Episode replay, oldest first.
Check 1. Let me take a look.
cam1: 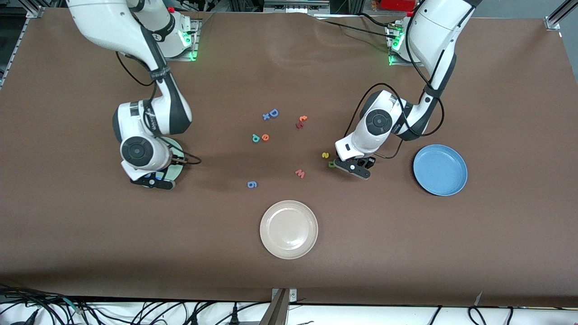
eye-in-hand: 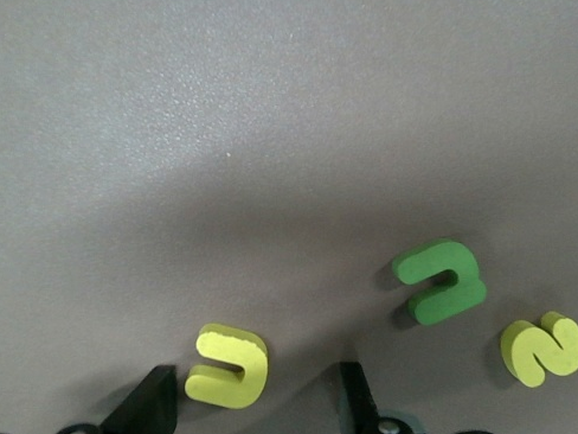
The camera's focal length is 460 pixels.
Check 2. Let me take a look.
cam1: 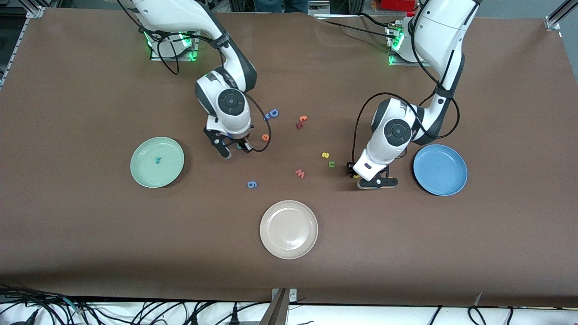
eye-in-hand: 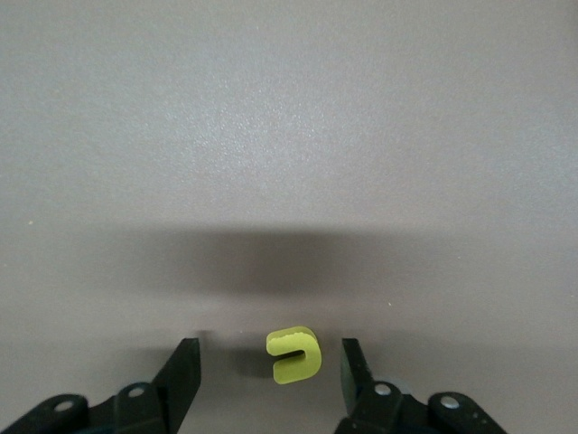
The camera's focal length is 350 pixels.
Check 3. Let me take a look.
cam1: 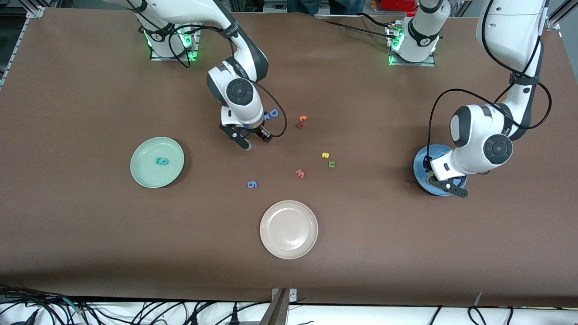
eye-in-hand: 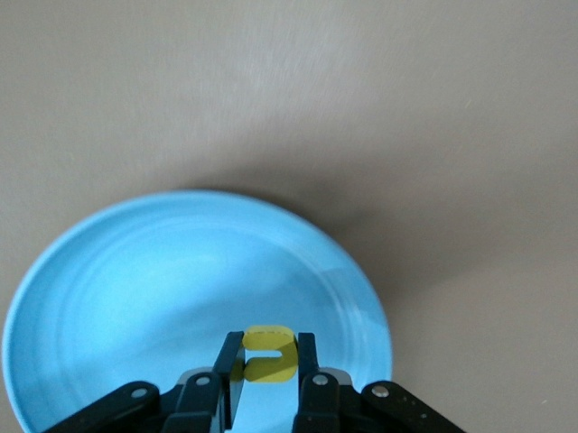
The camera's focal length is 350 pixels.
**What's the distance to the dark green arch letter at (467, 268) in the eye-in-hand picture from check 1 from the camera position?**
I'd estimate 14.4 centimeters.

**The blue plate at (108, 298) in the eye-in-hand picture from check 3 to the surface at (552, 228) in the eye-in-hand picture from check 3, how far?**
The distance is about 25.1 centimeters.

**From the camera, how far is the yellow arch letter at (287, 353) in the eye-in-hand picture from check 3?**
Its depth is about 15.3 centimeters.

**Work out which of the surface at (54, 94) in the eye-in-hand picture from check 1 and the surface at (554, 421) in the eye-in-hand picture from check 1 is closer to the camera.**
The surface at (54, 94) in the eye-in-hand picture from check 1 is closer.

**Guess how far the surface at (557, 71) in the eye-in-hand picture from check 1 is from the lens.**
It's 14.4 centimeters away.

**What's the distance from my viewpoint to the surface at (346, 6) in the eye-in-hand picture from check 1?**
That's 13.8 centimeters.

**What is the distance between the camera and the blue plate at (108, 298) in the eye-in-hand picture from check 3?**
I'd estimate 18.7 centimeters.

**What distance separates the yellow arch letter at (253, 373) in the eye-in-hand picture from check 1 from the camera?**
It's about 14.4 centimeters away.

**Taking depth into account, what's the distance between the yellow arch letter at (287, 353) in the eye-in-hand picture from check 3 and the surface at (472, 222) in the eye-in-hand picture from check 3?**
12.5 centimeters

